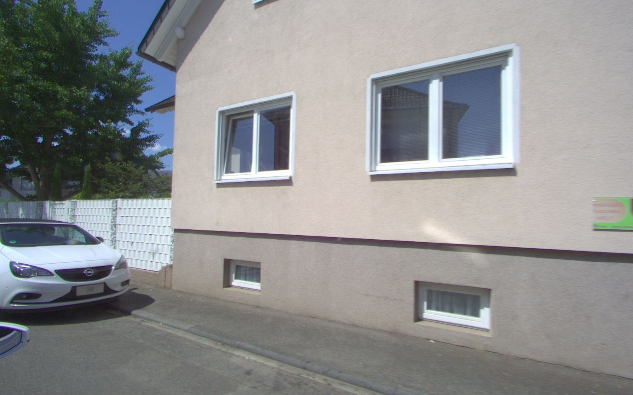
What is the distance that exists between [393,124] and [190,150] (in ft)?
13.8

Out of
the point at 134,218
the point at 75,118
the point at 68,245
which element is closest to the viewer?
the point at 68,245

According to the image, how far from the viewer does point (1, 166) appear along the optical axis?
1394 cm

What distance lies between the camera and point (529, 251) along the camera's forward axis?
3682 millimetres

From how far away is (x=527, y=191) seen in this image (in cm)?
369

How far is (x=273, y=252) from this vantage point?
553 centimetres

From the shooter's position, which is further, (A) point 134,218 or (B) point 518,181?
(A) point 134,218

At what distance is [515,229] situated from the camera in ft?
12.3

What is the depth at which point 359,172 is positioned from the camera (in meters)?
4.77

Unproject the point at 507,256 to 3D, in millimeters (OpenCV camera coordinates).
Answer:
(2235, 597, 3795)

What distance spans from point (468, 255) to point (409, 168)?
133 cm

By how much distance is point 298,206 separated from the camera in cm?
529

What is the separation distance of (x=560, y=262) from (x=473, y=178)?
1259 mm

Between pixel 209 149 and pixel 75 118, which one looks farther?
pixel 75 118

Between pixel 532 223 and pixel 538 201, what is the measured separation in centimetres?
24

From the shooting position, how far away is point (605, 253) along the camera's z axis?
3327 mm

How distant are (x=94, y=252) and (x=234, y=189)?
2.55 metres

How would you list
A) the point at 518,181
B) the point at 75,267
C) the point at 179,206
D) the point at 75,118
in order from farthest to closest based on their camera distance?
1. the point at 75,118
2. the point at 179,206
3. the point at 75,267
4. the point at 518,181

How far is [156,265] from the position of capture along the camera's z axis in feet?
24.5

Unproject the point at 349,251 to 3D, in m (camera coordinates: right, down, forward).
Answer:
(0.48, 0.69, 4.83)

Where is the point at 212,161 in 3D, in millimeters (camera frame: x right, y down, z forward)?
(-2066, -793, 6384)

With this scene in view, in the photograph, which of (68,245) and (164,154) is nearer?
(68,245)

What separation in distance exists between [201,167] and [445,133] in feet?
15.1
